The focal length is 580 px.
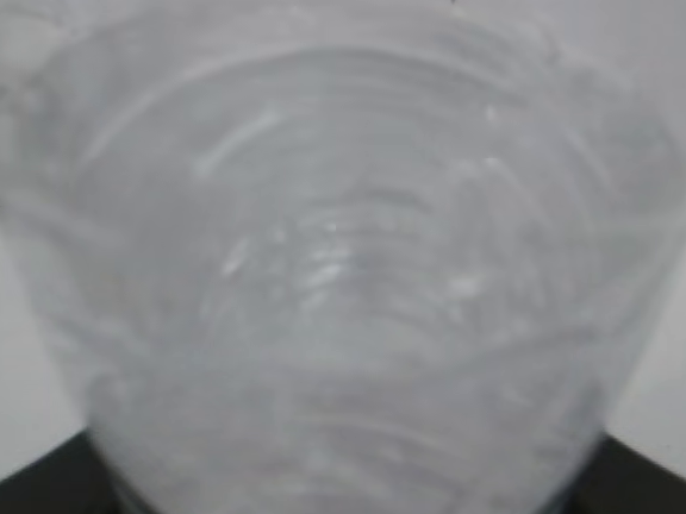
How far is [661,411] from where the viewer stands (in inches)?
10.13

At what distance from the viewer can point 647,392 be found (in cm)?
26.5

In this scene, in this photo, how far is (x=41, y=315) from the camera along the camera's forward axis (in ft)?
0.911

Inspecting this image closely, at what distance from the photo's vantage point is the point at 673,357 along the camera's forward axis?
28.0 cm

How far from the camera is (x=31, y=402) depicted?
24.4 cm

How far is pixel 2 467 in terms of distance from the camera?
0.223m
